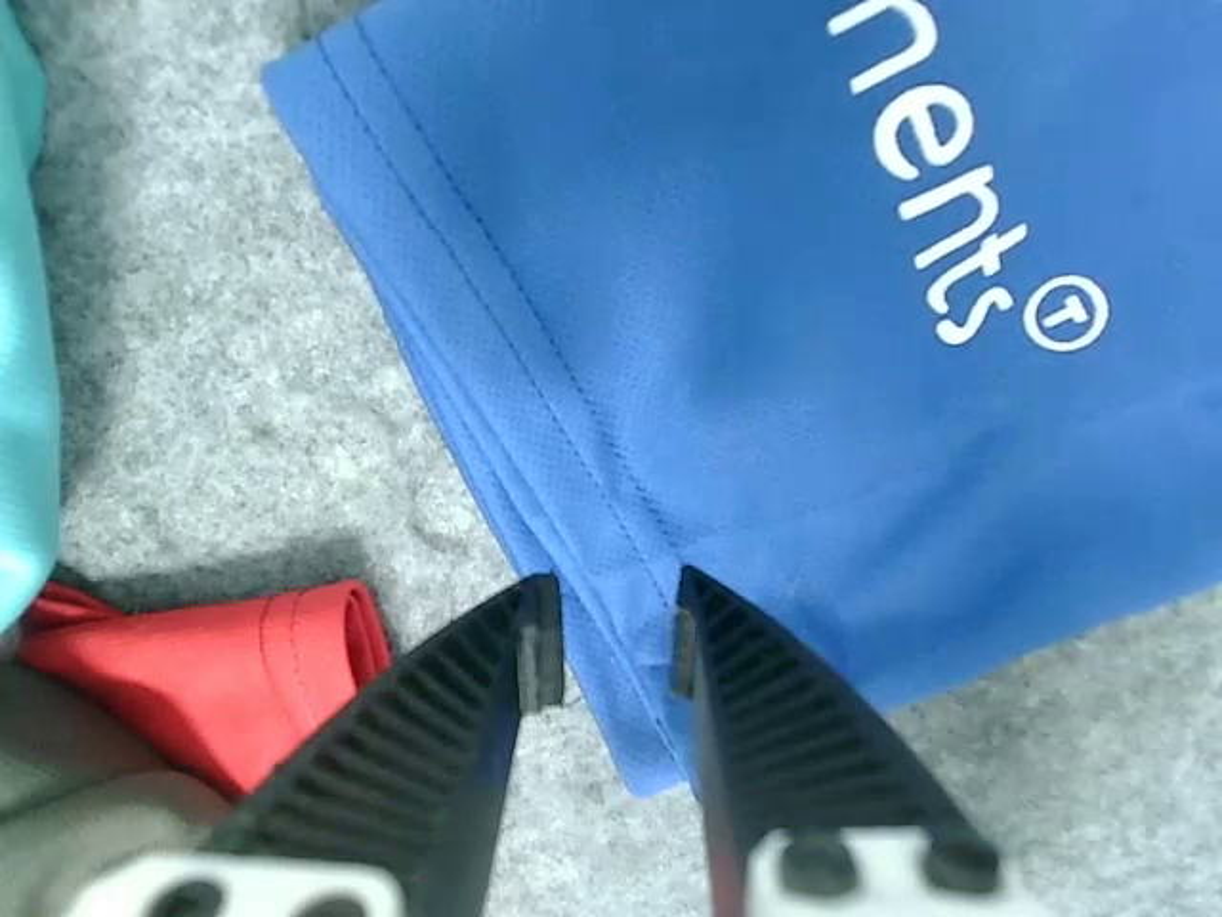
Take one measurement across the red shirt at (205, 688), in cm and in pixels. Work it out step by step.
True size ≈ 3.4 cm
Opposite edges: (205, 605), (207, 783)
Apparent size = √((207 − 205)² + (783 − 605)²) = 178 px
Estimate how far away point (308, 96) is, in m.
0.12
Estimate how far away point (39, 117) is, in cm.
14.0
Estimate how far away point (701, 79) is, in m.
0.13
